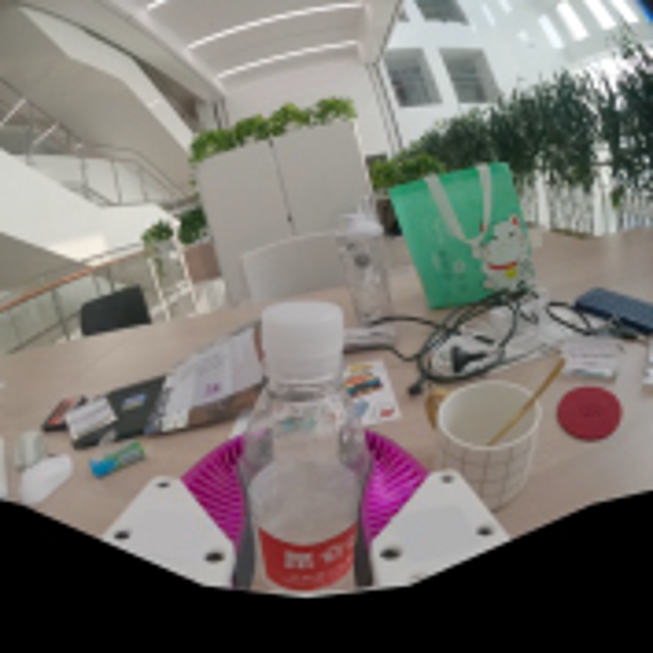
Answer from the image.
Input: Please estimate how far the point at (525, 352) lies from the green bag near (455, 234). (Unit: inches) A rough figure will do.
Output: 11 inches
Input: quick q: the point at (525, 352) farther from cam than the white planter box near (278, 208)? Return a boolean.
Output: False
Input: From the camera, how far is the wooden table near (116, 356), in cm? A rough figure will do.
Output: 75 centimetres
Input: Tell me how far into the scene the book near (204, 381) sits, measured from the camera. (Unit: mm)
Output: 487 millimetres
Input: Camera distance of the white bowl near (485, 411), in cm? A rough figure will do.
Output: 25 centimetres
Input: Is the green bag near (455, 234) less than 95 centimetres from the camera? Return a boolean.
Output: True
